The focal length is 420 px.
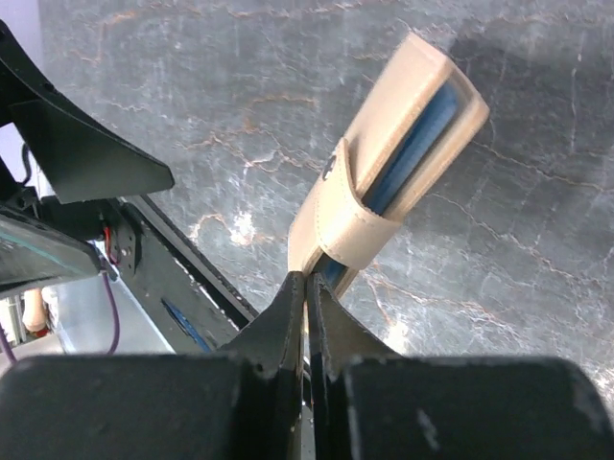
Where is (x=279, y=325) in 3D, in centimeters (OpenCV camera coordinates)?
(-0.6, 2.1, 9.3)

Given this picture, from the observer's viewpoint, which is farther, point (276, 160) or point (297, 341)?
point (276, 160)

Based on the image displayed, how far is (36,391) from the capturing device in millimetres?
32

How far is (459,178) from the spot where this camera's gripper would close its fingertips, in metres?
0.09

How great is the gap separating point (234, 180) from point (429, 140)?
0.21 metres

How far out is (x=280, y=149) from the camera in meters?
0.27

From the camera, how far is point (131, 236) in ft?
1.53

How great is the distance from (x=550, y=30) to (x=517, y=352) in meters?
0.14

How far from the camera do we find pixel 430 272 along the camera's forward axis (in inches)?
8.32

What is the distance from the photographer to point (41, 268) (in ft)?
0.54

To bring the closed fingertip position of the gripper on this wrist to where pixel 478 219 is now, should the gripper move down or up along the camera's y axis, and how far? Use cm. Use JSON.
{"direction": "up", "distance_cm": 2.2}

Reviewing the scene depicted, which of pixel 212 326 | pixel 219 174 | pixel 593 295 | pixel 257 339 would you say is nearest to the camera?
pixel 257 339

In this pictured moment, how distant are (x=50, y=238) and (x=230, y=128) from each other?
0.571 ft

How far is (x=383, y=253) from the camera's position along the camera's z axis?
230 mm

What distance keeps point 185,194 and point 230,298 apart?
10.4cm

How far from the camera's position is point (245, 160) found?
303 millimetres

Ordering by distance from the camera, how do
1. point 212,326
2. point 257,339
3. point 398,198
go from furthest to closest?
1. point 212,326
2. point 398,198
3. point 257,339

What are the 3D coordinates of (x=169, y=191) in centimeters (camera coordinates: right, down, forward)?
(-13.2, -3.7, 40.0)

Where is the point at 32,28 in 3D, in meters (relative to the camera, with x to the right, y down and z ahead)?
(-0.395, -0.290, 0.594)

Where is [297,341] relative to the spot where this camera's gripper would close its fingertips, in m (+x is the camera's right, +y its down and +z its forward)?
(-0.002, 0.006, -0.063)

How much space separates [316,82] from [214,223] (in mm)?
162

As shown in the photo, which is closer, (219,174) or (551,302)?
(551,302)

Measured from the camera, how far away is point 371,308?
0.25 meters

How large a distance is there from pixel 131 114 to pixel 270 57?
22.4cm

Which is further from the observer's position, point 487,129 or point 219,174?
point 219,174

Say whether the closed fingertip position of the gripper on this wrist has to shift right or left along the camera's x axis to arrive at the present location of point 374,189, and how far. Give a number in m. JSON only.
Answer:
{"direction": "right", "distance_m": 0.022}

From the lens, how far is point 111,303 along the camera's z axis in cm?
54.9
